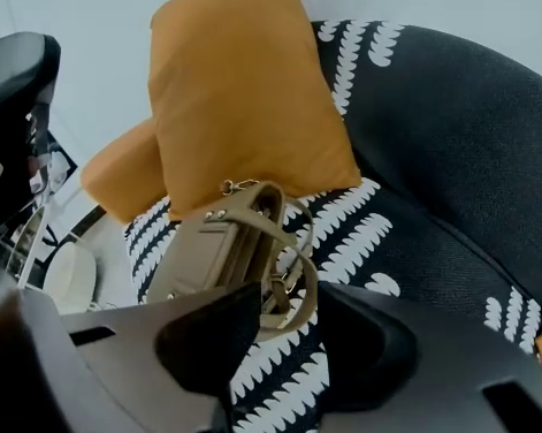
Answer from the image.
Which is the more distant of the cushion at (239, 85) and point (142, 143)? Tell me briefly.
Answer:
Farther: point (142, 143)
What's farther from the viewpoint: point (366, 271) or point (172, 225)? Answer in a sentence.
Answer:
My answer is point (172, 225).
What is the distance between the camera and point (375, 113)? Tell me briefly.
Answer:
Depth: 9.9 in.
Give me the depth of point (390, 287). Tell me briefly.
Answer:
Around 8.3 in.
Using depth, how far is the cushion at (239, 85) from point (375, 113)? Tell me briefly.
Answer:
approx 9.6 in
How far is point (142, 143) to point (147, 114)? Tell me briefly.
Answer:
Roughly 40.7 in in a straight line.
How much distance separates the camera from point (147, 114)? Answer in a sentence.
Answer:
The camera is 39.2 in from point (147, 114).
